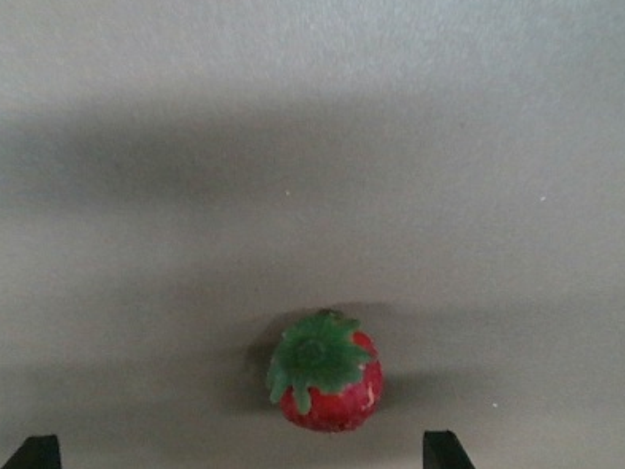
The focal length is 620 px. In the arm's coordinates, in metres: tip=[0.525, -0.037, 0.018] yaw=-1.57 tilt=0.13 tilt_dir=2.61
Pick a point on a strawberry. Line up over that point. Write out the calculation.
Strawberry: at (323, 377)
Going straight down, the gripper lands at: (252, 397)
Error right in the image ≈ 0.021 m
Error up in the image ≈ 0.019 m
Image right, in the arm's axes = (cos(yaw), sin(yaw)) = (cos(-1.57), sin(-1.57)) = (0.001, -1.000)
Image up, in the arm's axes = (-sin(yaw), cos(yaw)) = (1.000, 0.001)
Move = error right · image right + error up · image up = 0.021 · (0.001, -1.000) + 0.019 · (1.000, 0.001) = (0.019, -0.021) m
Target = tip + move = (0.525, -0.037) + (0.019, -0.021) = (0.544, -0.058) m
Length of the move = √(0.019² + (-0.021)²) = 0.028 m
Lined up to begin with (within 0.02 m)? 0.028 ≥ 0.02, so no
